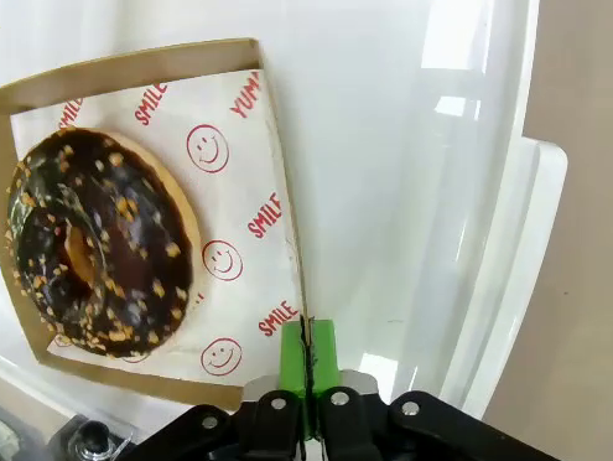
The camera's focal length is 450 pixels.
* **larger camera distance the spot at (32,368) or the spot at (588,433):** The spot at (32,368).
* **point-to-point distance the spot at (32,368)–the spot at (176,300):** 5.7 in.
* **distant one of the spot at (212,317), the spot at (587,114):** The spot at (212,317).
